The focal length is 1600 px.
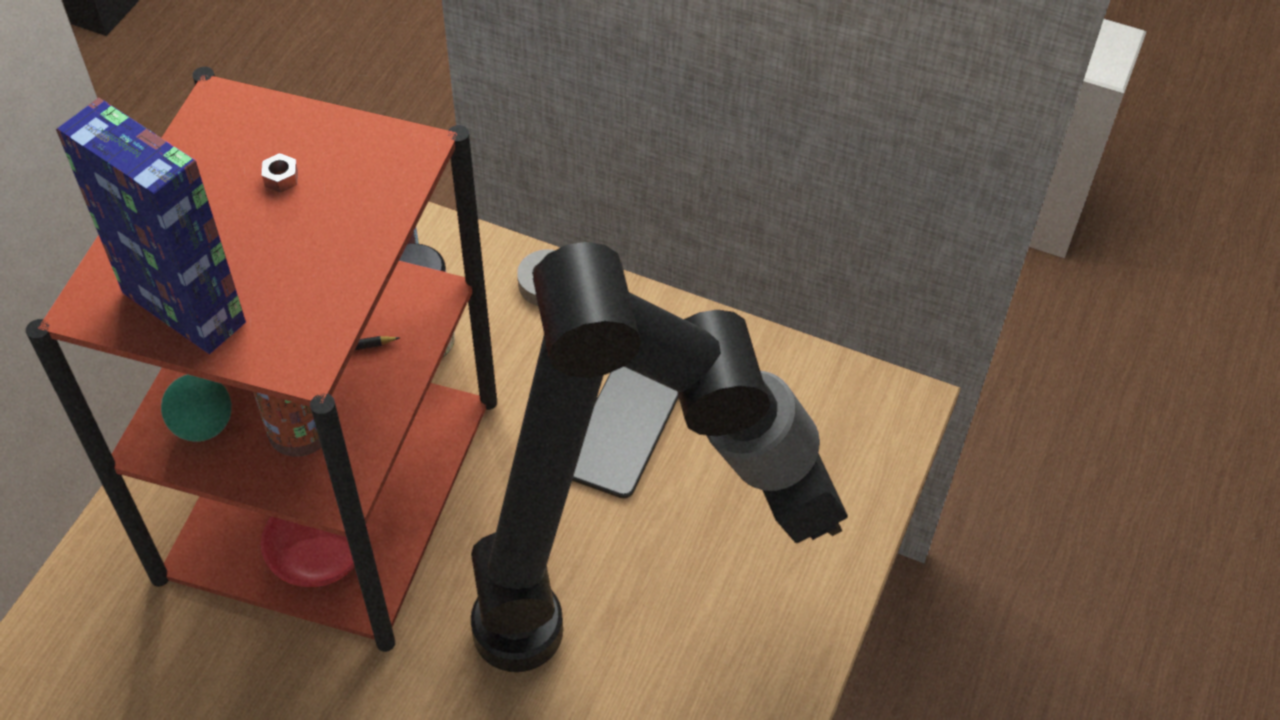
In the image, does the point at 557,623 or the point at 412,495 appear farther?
the point at 412,495

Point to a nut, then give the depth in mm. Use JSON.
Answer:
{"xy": [276, 167], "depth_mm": 1271}

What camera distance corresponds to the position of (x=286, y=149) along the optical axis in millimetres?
1290

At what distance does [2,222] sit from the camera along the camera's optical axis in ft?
6.008

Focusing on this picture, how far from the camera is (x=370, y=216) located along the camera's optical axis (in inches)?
49.20

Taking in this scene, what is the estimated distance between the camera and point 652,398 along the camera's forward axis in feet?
5.305

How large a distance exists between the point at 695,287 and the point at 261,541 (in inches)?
33.51

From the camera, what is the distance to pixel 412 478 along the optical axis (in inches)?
61.32

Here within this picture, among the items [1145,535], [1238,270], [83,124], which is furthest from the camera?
[1238,270]

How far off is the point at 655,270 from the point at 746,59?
444 millimetres

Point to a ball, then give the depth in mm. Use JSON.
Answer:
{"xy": [196, 408], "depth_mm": 1311}

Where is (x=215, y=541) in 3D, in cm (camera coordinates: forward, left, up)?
(151.4, 40.2, -17.2)

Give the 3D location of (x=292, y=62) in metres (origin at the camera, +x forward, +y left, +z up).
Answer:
(3.089, 0.672, 0.575)

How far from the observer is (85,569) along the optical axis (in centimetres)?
150.5

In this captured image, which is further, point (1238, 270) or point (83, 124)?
point (1238, 270)

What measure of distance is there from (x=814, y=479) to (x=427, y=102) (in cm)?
194.0

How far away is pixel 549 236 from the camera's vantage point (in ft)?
7.283

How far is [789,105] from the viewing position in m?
1.832

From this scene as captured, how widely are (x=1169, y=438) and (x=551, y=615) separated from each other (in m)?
1.548
